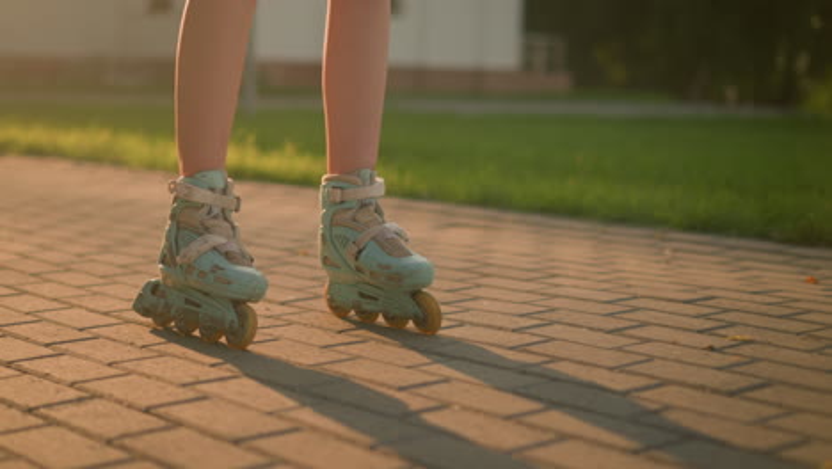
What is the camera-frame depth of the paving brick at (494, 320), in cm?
346.9
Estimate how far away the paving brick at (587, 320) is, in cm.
347.3
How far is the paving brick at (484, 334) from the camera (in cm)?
322.5
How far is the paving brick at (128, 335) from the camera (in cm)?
317.7
